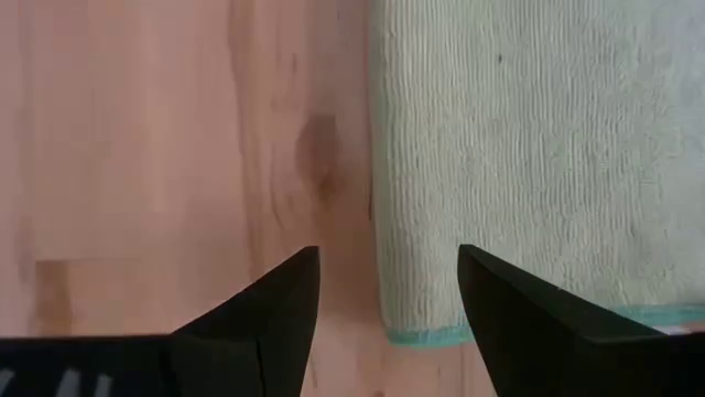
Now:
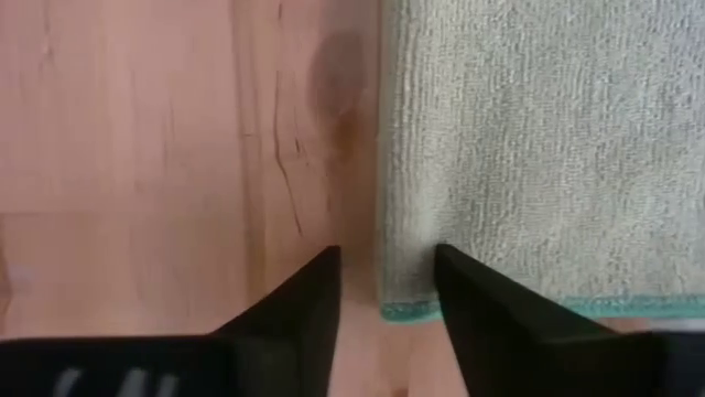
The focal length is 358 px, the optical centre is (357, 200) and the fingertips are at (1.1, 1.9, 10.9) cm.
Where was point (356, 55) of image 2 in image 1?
[330, 132]
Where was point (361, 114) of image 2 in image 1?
[337, 175]
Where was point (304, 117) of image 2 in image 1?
[293, 179]
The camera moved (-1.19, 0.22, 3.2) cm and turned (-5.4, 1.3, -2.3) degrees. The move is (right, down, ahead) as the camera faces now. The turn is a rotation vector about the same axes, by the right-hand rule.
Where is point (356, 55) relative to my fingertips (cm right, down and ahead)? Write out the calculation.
Match in image 1: (330, 132)
Lens distortion: small
Corrected for the turn = (330, 132) rotated by (5.4, -1.3, 2.3) degrees = (325, 95)
Shift in y = 95 - 55 = 40 px
Pixels from centre = 95 - 200 = -105 px
Depth = (focal length × move down - pixels from centre × move ahead) / shift = (358 × 0.22 - (-105) × 3.2) / 40 = (78.76 - (-336)) / 40 = 414.76 / 40 = 10.4 cm
Right of the camera = (x - centre x) × depth / focal length = (356 - 357) × 10.4 / 358 = 0.0 cm
Down from the camera = (y - centre y) × depth / focal length = (55 - 200) × 10.4 / 358 = -4.2 cm
Offset = (right, down, depth) - fingertips = (0.0, -4.2, 10.4) - (1.1, 1.9, 10.9) = (-1.1, -6.1, -0.5) cm
Would closing now pinch that exact spot? no
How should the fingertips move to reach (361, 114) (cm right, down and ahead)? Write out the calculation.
Match in image 1: (337, 175)
Lens distortion: small
Corrected for the turn = (337, 175) rotated by (5.4, -1.3, 2.3) degrees = (330, 140)
Shift in x = 330 - 361 = -31 px
Pixels from centre = 330 - 357 = -27 px
Depth = (focal length × move right - pixels from centre × move ahead) / shift = (358 × (-1.19) - (-27) × 3.2) / (-31) = (-426.02 - (-86.4)) / (-31) = -339.62 / (-31) = 11.0 cm
Right of the camera = (x - centre x) × depth / focal length = (361 - 357) × 11.0 / 358 = 0.1 cm
Down from the camera = (y - centre y) × depth / focal length = (114 - 200) × 11.0 / 358 = -2.6 cm
Offset = (right, down, depth) - fingertips = (0.1, -2.6, 11.0) - (1.1, 1.9, 10.9) = (-1.0, -4.5, 0.1) cm
Would closing now pinch that exact spot? no
